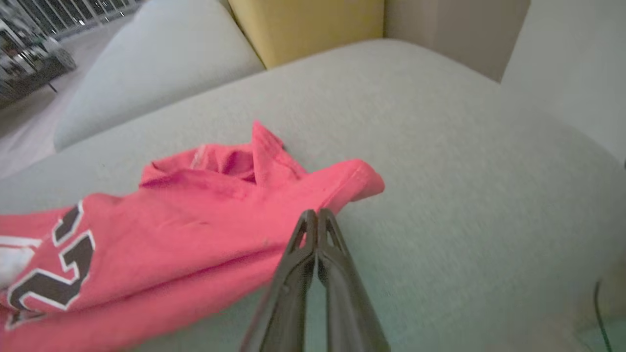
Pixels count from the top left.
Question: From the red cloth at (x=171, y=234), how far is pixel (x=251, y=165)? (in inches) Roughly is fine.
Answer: 4 in.

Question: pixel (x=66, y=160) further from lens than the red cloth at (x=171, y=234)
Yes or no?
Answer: Yes.

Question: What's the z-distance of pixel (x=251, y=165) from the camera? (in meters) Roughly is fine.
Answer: 0.24 m.

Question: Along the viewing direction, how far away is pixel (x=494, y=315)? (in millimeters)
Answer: 164 mm.

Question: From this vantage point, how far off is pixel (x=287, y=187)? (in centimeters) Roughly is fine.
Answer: 20 cm.

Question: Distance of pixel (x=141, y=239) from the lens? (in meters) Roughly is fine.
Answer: 0.17 m.

